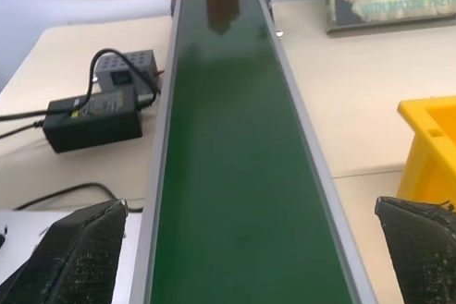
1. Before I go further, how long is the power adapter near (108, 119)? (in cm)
9.1
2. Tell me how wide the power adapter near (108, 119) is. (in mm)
43
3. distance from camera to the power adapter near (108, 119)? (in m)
0.346
